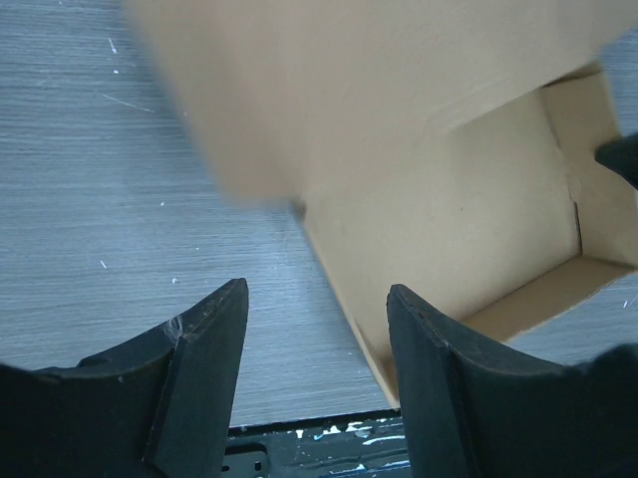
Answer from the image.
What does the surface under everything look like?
It is a grayish surface with a streaky, wood-like grain and a few pale scratches.
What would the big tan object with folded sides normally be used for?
It would normally be used for holding, storing or shipping things.
Let me know the depth of the box seen at (449, 219). I need it in millimeters. Digits only.
360
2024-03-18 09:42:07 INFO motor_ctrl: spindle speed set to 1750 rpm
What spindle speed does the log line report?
The log line reports a spindle speed of 1750 rpm.
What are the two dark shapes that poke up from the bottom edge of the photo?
They look like the black fingers of a gripper.
